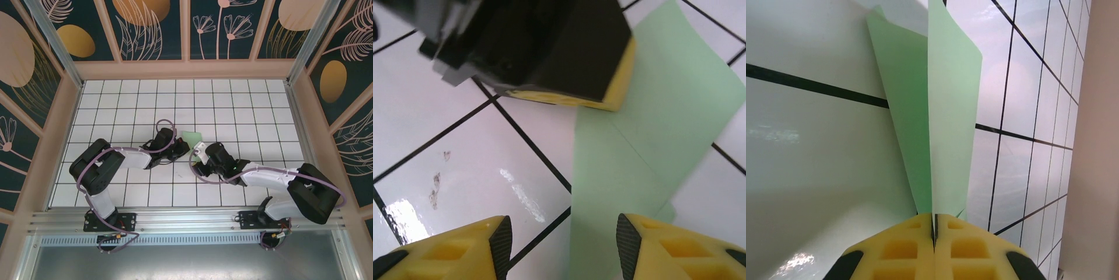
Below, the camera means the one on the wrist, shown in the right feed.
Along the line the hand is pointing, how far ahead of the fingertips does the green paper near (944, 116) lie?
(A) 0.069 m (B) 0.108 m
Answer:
(A)
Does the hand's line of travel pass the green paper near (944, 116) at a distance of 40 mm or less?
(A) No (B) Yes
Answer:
(B)
